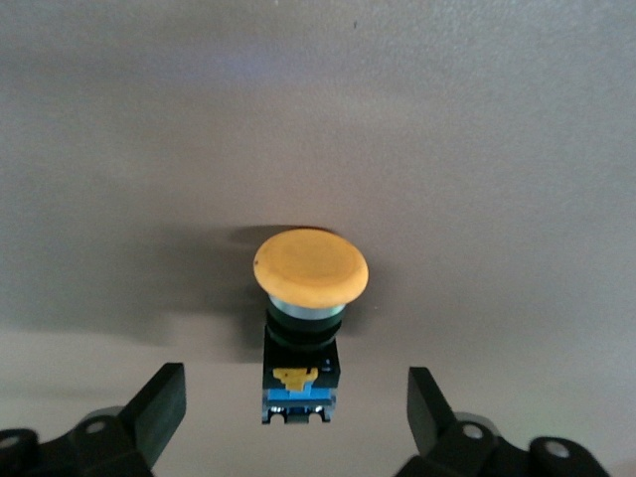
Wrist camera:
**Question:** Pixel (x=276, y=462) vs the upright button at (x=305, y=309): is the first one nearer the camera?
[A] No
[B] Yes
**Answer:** [A]

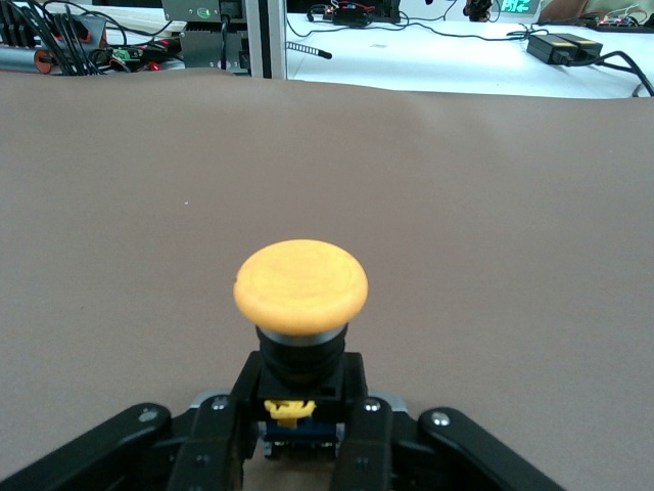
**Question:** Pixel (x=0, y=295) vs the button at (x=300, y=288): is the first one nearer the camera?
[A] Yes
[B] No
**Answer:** [B]

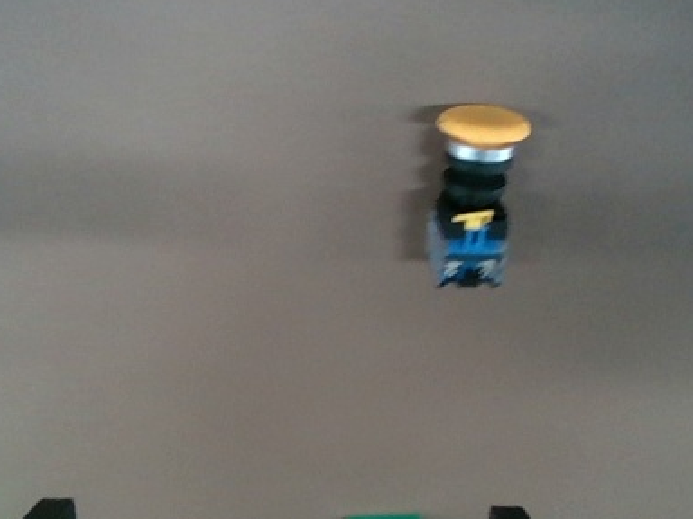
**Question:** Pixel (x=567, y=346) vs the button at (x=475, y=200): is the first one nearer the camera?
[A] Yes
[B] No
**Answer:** [B]

